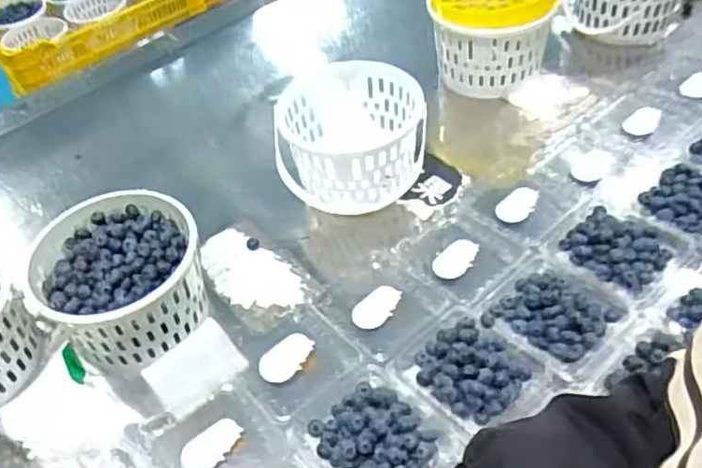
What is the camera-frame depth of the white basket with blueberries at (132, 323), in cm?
72.7
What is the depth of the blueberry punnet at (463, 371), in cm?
65.3
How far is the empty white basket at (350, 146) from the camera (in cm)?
84.4
